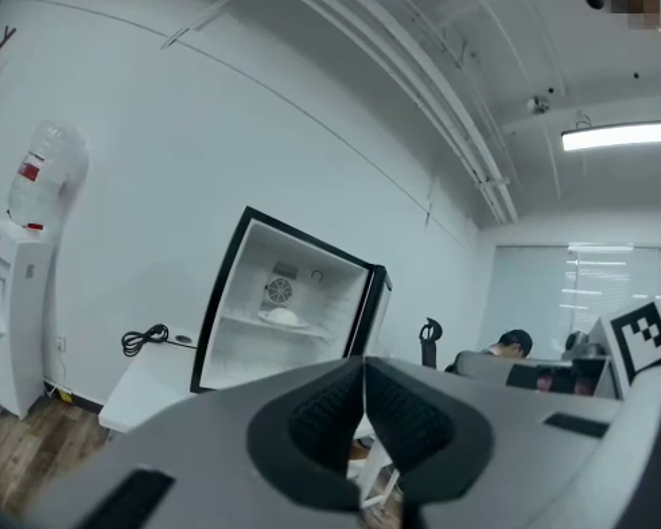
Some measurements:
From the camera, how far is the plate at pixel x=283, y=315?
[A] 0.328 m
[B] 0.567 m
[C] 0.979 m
[B] 0.567 m
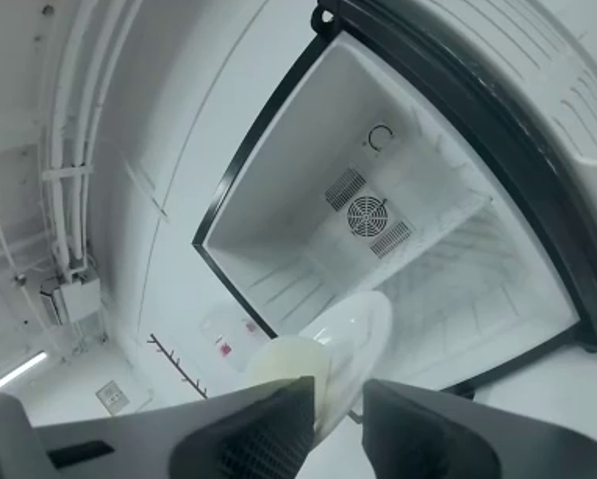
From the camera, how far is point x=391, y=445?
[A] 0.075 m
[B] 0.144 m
[A] 0.075 m
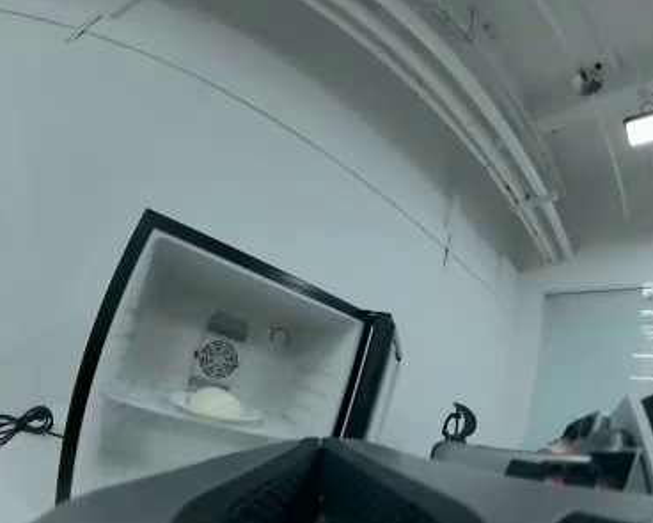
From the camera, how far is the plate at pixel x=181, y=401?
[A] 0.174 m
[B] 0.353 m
[B] 0.353 m
